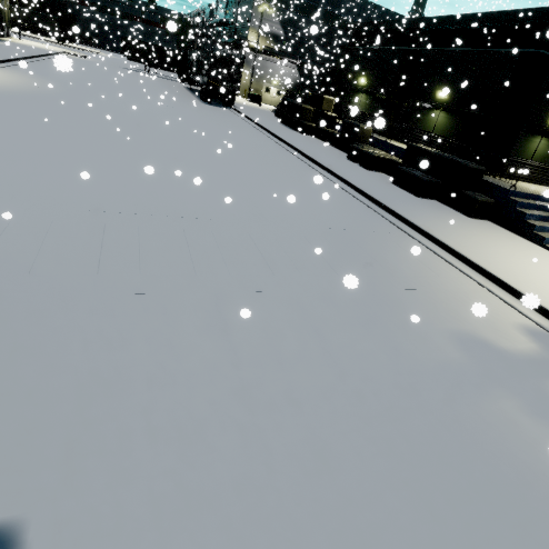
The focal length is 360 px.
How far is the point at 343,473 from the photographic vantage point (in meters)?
3.47

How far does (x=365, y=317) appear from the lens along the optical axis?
595 centimetres

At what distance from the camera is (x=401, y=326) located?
5926 mm

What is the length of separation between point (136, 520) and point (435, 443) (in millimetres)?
3025

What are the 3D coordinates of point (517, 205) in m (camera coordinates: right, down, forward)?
(8.98, -2.57, 12.29)

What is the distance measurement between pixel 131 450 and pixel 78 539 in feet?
2.24

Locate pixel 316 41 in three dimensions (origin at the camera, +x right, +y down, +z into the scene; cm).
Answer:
(544, -3012, 4368)

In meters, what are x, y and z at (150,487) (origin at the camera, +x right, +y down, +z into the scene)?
(-0.99, 1.71, 3.10)

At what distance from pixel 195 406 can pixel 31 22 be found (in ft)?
294

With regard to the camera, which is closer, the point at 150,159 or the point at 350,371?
the point at 350,371

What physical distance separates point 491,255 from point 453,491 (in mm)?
7939

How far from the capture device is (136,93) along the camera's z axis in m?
25.4

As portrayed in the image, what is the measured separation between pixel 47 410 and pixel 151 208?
537 centimetres

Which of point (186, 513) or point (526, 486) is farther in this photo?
point (526, 486)

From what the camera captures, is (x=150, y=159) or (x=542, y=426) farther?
(x=150, y=159)

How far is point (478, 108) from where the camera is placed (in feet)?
50.7

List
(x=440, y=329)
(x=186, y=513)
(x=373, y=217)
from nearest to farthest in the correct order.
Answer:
1. (x=186, y=513)
2. (x=440, y=329)
3. (x=373, y=217)

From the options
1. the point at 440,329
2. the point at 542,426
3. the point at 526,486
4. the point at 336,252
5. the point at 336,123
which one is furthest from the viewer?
the point at 336,123

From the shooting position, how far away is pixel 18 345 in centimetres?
412

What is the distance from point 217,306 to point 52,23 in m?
87.3

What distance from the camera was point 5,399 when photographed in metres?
3.56

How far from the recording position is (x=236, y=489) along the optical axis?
10.5 ft

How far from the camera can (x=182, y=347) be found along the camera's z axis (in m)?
4.55
